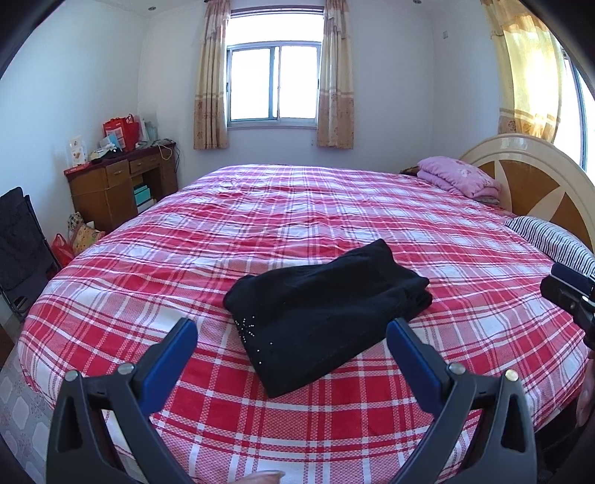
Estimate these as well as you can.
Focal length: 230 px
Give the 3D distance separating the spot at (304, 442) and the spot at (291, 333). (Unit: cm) That's roughly 12.6 cm.
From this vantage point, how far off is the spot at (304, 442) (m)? That's 0.161 m.
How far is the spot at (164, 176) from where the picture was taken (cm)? 197.0 cm or so.
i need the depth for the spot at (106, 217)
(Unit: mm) 1285 mm, roughly.
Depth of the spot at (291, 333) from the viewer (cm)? 25.1 cm or so.
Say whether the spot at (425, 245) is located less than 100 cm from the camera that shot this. yes
